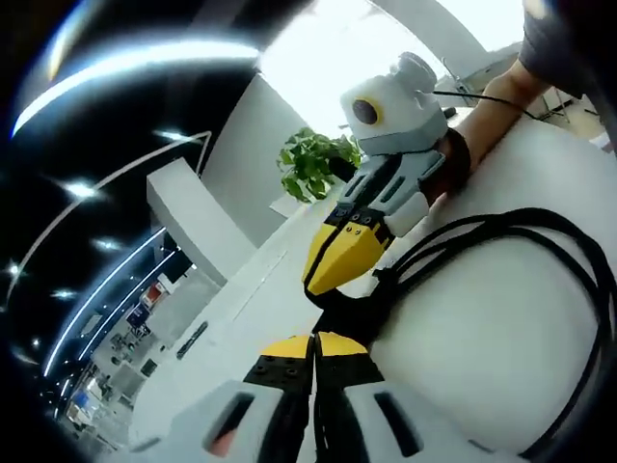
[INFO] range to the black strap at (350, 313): 0.13 meters
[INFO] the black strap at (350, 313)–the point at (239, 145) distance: 3.38 meters
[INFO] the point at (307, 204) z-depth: 1.21 meters
